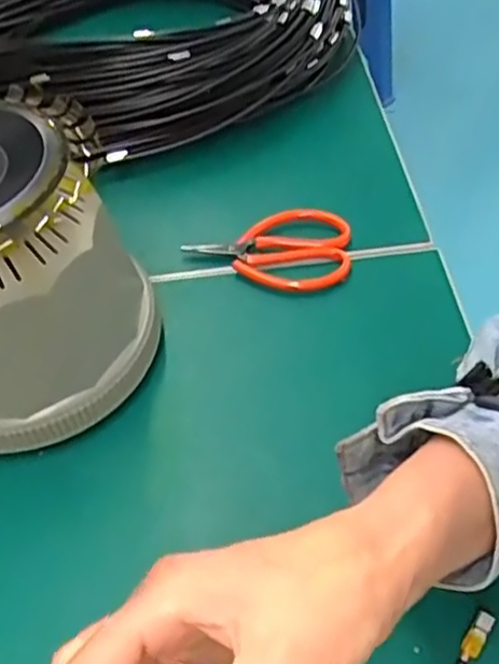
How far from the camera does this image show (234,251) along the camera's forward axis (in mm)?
498

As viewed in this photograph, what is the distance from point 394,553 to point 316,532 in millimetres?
27

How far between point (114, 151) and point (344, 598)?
1.445 feet

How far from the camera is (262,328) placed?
47.6cm

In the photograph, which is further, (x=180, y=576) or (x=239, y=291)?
(x=239, y=291)

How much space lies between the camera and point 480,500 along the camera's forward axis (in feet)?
0.91

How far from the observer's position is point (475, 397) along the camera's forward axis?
0.31 m

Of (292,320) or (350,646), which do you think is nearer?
(350,646)

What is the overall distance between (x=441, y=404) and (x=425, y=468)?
0.04 m

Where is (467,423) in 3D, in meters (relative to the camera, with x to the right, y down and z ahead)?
(0.090, 0.038, 0.294)

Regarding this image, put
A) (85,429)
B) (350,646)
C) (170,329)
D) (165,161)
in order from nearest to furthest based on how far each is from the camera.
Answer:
(350,646)
(85,429)
(170,329)
(165,161)

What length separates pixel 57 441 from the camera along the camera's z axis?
1.335 feet

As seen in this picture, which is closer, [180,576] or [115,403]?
[180,576]

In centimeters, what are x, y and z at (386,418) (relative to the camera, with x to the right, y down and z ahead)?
(6.0, 3.8, 31.1)

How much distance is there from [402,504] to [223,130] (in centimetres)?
43.0

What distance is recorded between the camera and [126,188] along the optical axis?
58.0 cm

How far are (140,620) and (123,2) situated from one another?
70.7 centimetres

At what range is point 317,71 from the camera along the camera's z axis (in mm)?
633

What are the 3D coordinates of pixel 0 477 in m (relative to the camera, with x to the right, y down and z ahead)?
(-0.141, 0.082, 0.404)

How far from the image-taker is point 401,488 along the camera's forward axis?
266 millimetres

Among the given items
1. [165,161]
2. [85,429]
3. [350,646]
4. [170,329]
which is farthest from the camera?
[165,161]

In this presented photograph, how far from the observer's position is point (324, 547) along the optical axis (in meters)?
0.23

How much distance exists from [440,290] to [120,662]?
1.086ft
